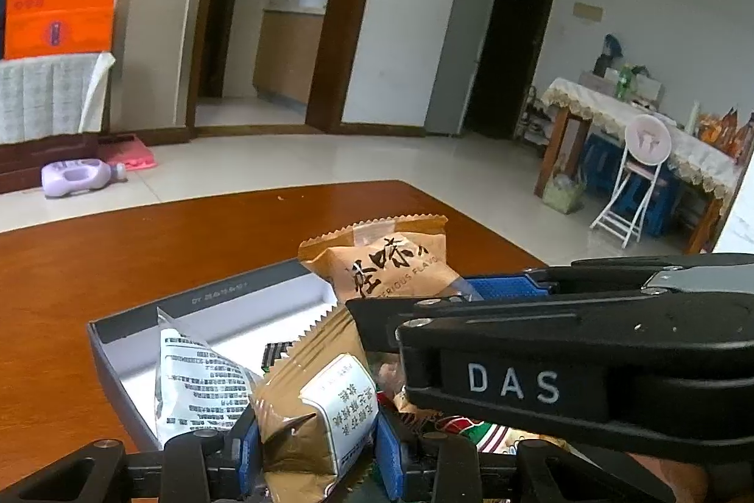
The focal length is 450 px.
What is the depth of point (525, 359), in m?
0.08
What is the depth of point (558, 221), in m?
2.17
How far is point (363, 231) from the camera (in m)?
0.17
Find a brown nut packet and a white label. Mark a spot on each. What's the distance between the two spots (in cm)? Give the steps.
Brown nut packet: pixel (314, 404), depth ≈ 10.8 cm
White label: pixel (341, 390), depth ≈ 11.2 cm
Offset across the image ≈ 0.7 cm
Depth offset = 11.2 − 10.8 = 0.4 cm
Total distance = √(offset across the image² + depth offset²) = √(0.7² + 0.4²) = 0.8 cm
